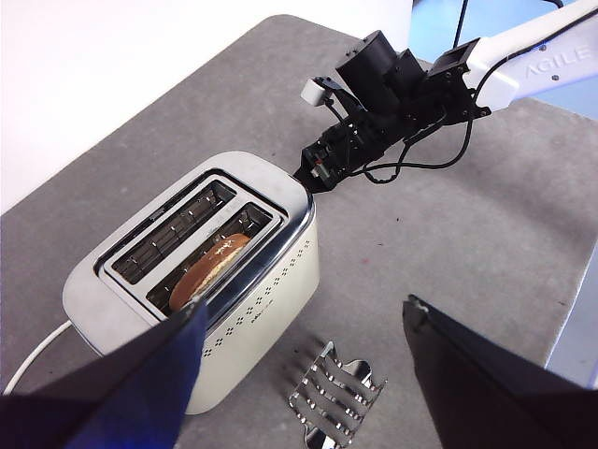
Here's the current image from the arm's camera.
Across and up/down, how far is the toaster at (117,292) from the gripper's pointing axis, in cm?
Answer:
The sideways and vertical offset from the gripper's axis to the toaster at (117,292) is 17.4 cm left and 12.4 cm down.
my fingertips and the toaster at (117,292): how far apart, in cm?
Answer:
Straight-line range from the fingertips to the toaster at (117,292): 31.5 cm.
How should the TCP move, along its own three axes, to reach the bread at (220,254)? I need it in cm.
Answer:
Using the gripper's own axes, the move from the fingertips to the bread at (220,254) is 8.3 cm left, 10.0 cm down and 26.2 cm forward.
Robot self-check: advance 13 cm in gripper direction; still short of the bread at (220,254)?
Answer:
yep
